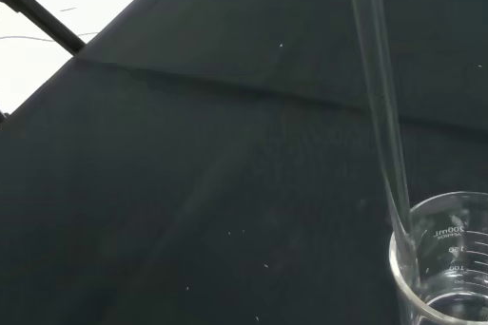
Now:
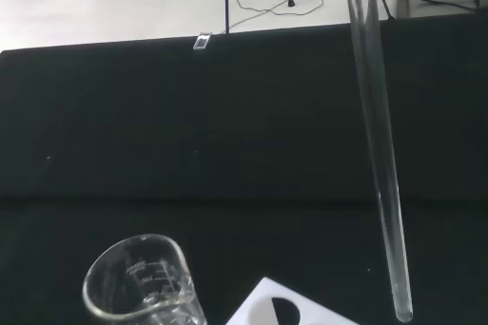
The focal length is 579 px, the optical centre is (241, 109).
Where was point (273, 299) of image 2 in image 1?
out of view
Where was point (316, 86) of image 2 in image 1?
out of view
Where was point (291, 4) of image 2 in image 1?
out of view
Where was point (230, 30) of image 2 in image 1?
out of view
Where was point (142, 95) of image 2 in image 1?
out of view
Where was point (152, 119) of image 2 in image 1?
[414, 14]
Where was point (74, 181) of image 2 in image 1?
[314, 81]
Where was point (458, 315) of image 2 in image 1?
out of view
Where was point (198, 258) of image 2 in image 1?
out of view
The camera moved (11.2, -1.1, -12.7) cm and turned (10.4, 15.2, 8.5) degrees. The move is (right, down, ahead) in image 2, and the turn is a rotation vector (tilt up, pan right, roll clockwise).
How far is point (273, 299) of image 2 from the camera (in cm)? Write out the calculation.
Same point in image 1: out of view, so can't triangulate
Estimated depth ≈ 36.1 cm
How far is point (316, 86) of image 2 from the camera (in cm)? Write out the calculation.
Same point in image 1: out of view, so can't triangulate
Estimated depth ≈ 69.4 cm
